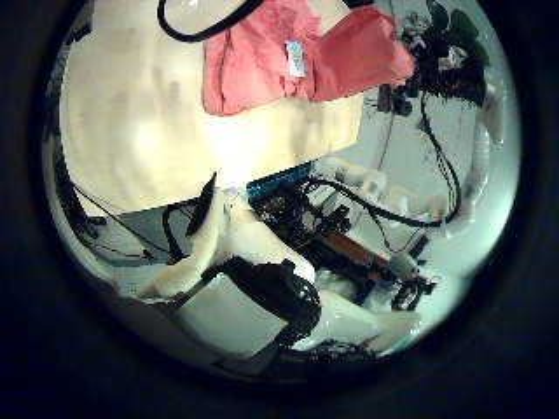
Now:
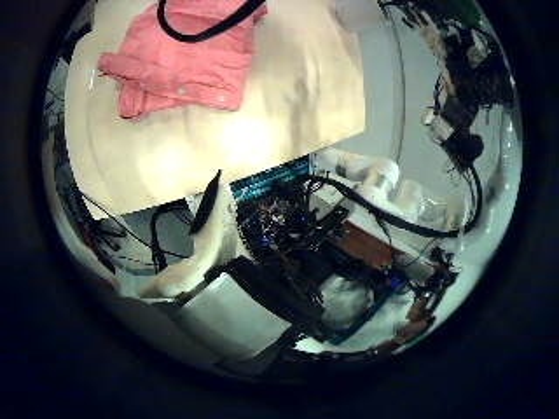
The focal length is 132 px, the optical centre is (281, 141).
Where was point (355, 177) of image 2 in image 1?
[352, 181]
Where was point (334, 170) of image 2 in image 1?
[334, 175]
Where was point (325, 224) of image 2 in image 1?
[334, 219]
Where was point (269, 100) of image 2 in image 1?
[297, 110]
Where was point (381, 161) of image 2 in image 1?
[375, 172]
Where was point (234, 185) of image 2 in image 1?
[250, 184]
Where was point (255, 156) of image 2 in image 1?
[277, 158]
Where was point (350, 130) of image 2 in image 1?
[346, 142]
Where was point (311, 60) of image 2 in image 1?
hidden
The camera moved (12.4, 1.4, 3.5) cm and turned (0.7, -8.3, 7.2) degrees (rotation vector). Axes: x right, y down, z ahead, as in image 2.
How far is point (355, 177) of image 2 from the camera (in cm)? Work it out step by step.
Match in image 1: (352, 181)
Lens distortion: too large to triangulate
Estimated depth ≈ 39.3 cm
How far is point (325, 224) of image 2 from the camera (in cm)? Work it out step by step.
Match in image 1: (334, 219)
Lens distortion: too large to triangulate
Estimated depth ≈ 26.0 cm
